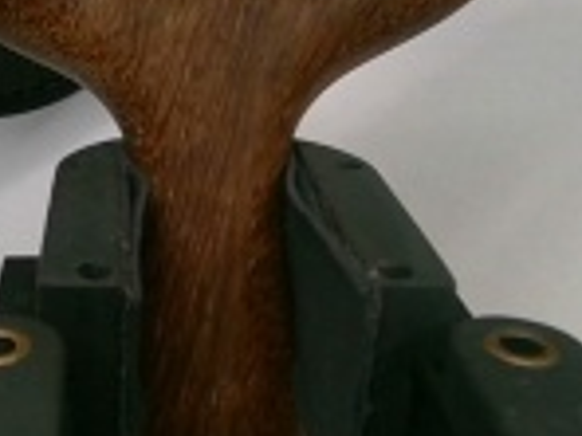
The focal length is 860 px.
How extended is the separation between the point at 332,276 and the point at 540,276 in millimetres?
157

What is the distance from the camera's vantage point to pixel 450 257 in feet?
0.75

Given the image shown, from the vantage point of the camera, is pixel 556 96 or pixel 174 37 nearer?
pixel 174 37

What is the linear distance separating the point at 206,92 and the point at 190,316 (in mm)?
22

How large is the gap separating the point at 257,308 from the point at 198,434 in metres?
0.01

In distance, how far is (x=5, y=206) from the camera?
22.5 centimetres

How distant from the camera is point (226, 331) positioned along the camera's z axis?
85 millimetres

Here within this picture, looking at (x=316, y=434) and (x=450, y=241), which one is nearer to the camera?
(x=316, y=434)

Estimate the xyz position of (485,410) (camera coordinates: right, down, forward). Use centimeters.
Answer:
(1.3, 1.4, 6.6)

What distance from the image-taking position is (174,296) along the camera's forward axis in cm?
8.5

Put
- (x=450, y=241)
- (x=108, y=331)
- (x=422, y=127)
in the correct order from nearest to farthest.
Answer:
1. (x=108, y=331)
2. (x=450, y=241)
3. (x=422, y=127)

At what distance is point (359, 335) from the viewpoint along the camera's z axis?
74 millimetres

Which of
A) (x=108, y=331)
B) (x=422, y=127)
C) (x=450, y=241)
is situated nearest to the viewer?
(x=108, y=331)

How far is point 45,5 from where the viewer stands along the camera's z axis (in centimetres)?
8.3

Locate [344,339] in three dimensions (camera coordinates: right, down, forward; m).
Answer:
(0.004, 0.010, 0.077)

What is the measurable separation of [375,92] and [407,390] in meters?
0.20

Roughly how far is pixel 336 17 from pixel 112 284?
38 millimetres

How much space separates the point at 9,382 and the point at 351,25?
0.05 m

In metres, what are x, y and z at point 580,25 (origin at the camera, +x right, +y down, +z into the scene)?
(0.092, -0.064, 0.299)

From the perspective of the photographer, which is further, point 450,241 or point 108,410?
point 450,241

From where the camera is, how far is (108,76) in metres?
0.09

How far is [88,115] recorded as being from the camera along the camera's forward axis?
25.2 centimetres

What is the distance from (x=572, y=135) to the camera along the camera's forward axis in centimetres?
26.2
